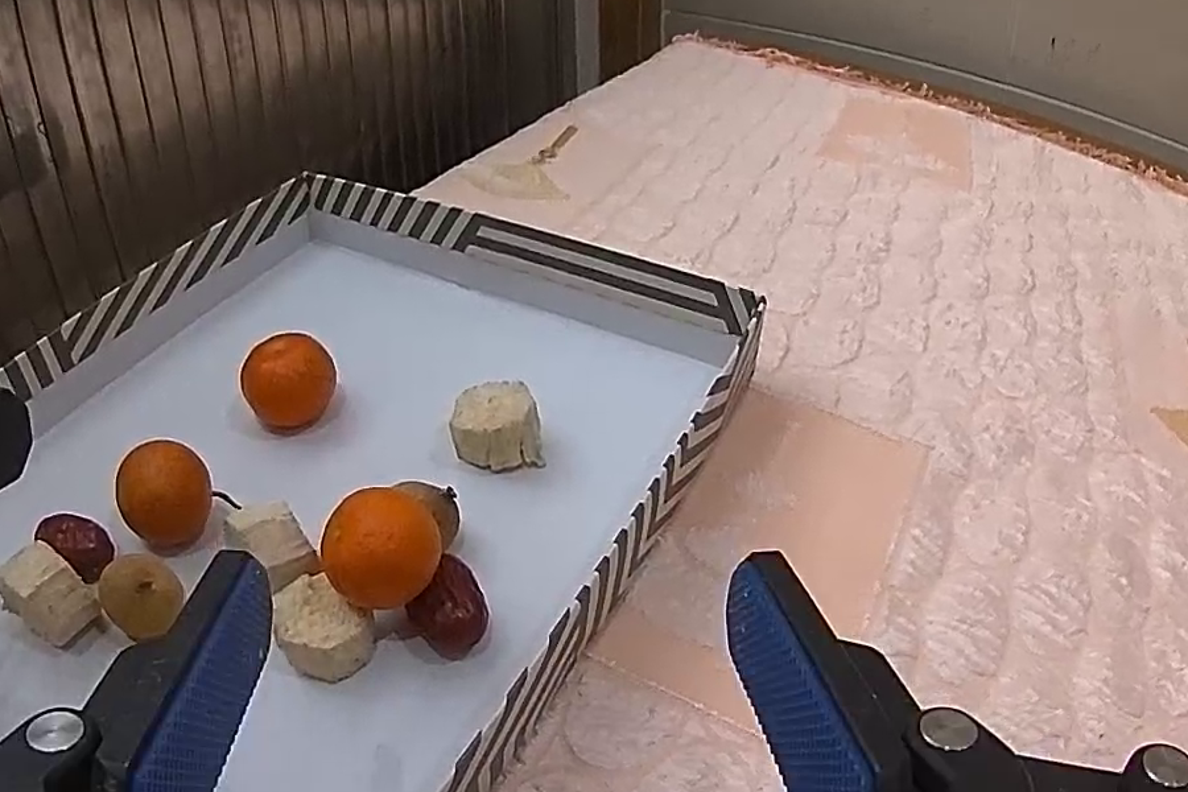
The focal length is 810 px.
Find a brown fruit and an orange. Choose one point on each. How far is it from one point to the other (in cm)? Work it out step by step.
Brown fruit: at (448, 615), depth ≈ 20.4 cm
Orange: at (382, 549), depth ≈ 19.5 cm
Gap in the image plane ≈ 2.5 cm
Depth gap = 20.4 - 19.5 = 0.9 cm
Total distance = sqrt(gap in the image plane^2 + depth gap^2) = sqrt(2.5^2 + 0.9^2) = 2.7 cm
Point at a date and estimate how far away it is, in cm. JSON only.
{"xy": [87, 549], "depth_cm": 22.3}
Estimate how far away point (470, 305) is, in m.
0.339
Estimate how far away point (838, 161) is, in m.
0.455
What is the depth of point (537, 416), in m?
0.284
